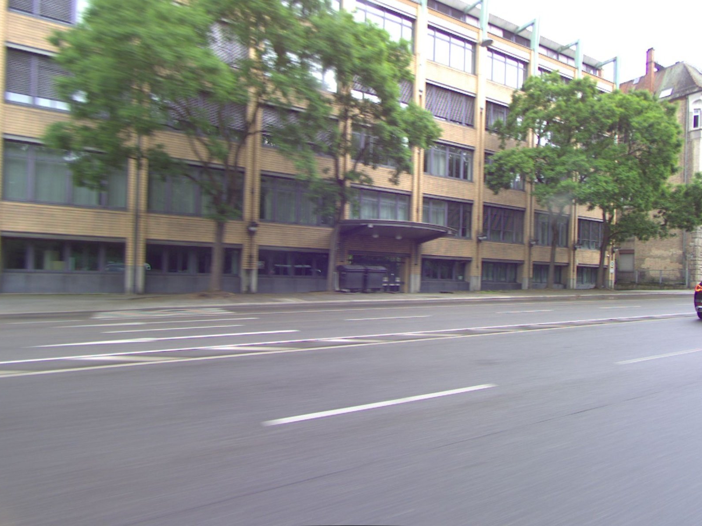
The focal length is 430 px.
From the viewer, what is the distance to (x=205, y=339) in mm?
8049

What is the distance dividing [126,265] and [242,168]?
26.4 ft

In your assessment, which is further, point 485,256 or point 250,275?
point 485,256

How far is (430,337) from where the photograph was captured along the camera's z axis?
8588 mm

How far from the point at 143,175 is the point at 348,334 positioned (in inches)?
717

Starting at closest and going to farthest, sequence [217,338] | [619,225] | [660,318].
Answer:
[217,338] < [660,318] < [619,225]

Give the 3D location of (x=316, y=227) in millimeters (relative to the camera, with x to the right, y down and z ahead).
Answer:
(-2152, -2134, 27179)

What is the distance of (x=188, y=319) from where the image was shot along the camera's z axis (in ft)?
37.5

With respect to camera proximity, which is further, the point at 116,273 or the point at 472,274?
the point at 472,274

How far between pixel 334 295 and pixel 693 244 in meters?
39.2

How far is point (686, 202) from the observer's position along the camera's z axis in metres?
31.5

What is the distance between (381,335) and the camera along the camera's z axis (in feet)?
28.9

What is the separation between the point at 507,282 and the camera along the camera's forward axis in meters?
35.7

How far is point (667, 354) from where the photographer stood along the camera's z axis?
753cm

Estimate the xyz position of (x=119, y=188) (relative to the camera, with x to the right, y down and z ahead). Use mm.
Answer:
(-12003, -3697, 22565)

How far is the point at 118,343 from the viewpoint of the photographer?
753 cm

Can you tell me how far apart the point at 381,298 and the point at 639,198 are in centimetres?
1870

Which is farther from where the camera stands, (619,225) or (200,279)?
(619,225)

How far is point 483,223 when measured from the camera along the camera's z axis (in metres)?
34.7

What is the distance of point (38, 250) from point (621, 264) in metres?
51.9

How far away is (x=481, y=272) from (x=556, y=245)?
838cm

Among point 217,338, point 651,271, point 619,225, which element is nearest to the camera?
point 217,338

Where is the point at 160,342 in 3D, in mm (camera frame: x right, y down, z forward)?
(-3425, 1376, 7790)
